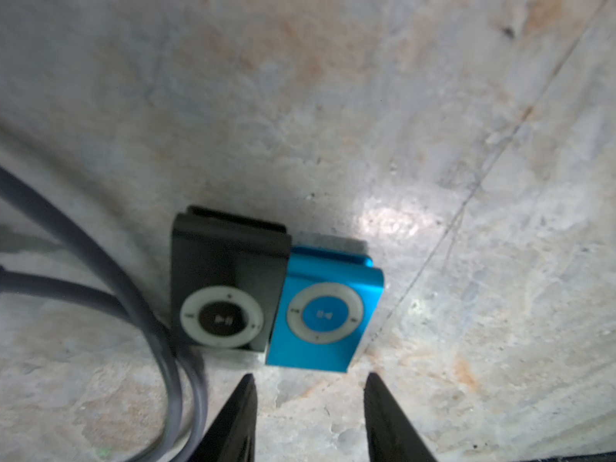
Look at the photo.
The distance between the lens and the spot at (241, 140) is 0.06 metres.
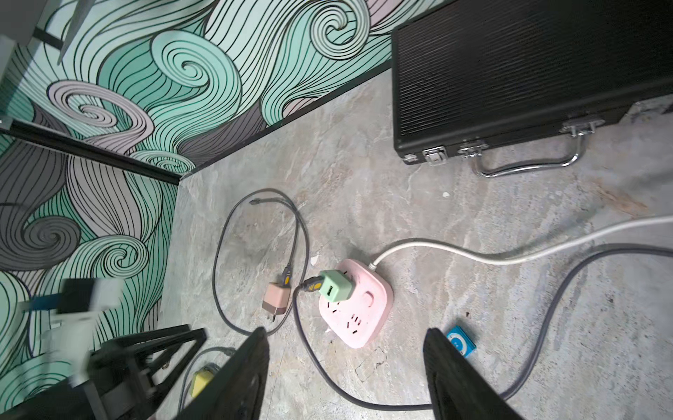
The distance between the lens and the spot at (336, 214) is 0.44 metres.
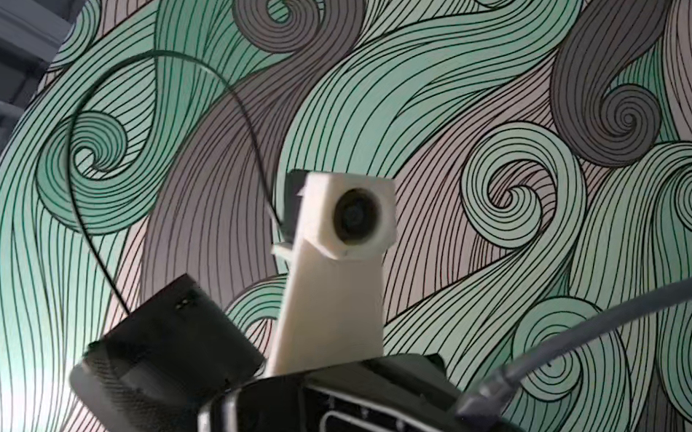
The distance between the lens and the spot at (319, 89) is 0.66 metres.
